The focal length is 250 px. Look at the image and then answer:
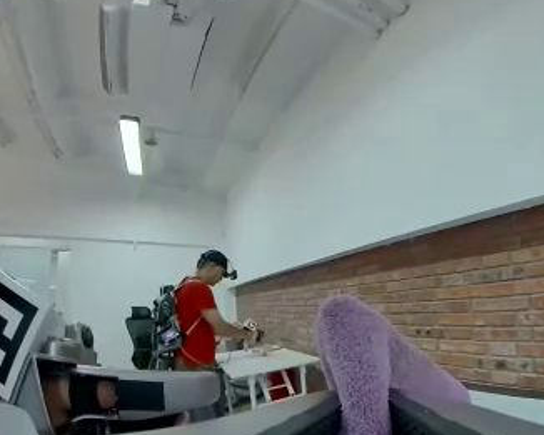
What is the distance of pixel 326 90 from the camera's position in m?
1.937

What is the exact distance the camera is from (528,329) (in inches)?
19.28

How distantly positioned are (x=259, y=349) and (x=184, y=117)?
264.7 centimetres

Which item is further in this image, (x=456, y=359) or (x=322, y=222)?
(x=322, y=222)

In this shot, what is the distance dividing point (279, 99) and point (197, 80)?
0.841 meters

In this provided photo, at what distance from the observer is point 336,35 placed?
1917mm

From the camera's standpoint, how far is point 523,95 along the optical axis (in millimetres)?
556

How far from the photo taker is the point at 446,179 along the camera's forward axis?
0.816m

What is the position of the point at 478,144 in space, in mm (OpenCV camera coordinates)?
(705, -308, 705)

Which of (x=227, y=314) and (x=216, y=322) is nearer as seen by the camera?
(x=216, y=322)

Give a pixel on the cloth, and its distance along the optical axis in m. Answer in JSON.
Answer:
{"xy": [354, 362], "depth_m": 0.084}

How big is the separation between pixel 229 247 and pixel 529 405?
156.03 inches

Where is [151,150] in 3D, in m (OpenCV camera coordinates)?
(-1.702, -0.934, 3.691)

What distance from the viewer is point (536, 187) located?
1.594 ft

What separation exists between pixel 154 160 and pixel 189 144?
0.738 m

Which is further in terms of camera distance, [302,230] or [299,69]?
[299,69]

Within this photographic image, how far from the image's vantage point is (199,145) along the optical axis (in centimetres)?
355.9

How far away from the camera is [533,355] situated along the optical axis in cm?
44.3
